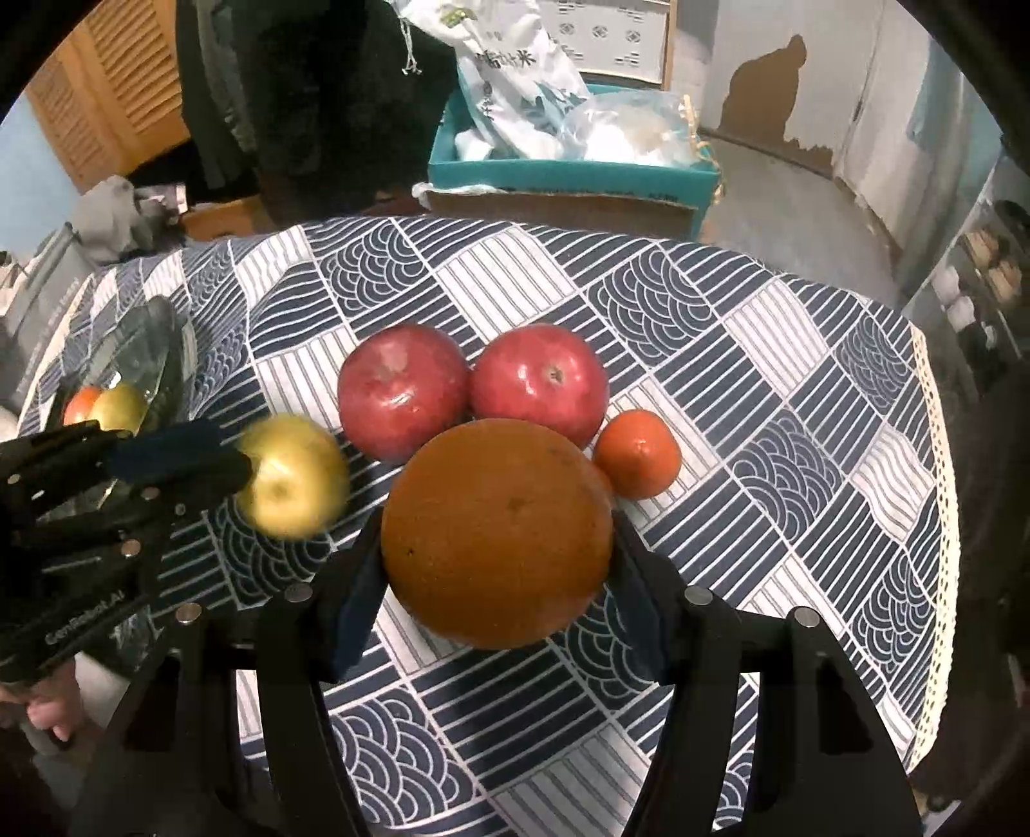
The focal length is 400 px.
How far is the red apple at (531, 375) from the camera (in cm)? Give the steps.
Physical span ≈ 6.6 cm
Opposite edges: (478, 360), (608, 398)
Apparent span = √((608 - 478)² + (398 - 360)²) = 135 px
Distance = focal length × physical span / apparent span = 400 × 6.6 / 135 = 19.6 cm
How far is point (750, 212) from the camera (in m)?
0.86
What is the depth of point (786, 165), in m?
1.01
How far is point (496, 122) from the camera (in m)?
0.40
